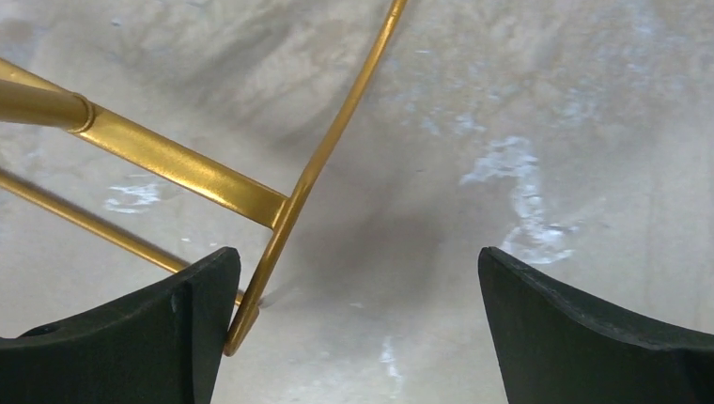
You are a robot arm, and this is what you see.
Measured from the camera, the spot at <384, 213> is 17.6 centimeters away.
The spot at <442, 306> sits 17.9 centimeters from the camera.
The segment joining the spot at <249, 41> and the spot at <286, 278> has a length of 10.1 centimeters.
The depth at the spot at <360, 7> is 16.8 centimeters.
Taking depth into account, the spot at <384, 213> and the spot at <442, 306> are 4.9 centimeters apart.
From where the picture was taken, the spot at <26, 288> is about 18.2 centimeters away.
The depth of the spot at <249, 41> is 17.0 centimeters.
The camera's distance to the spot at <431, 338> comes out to 18.0 centimeters.
